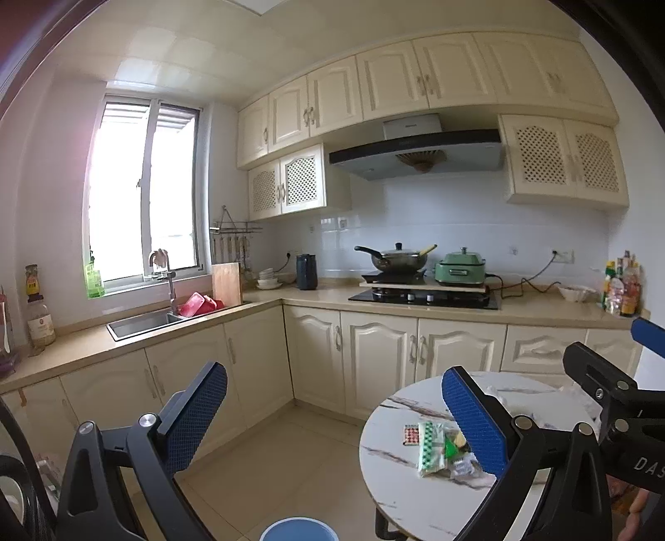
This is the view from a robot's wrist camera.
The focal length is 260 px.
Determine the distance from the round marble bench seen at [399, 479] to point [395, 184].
Approximately 169.5 centimeters.
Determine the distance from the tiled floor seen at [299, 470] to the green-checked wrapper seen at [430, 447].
Approximately 96.4 centimeters.
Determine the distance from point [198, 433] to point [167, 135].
Approximately 219.9 centimeters.
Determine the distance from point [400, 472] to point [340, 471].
Approximately 91.8 centimeters.
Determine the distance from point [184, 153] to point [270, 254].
Approximately 113.0 centimeters.
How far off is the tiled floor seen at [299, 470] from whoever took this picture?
Estimated at 106.8 centimeters.
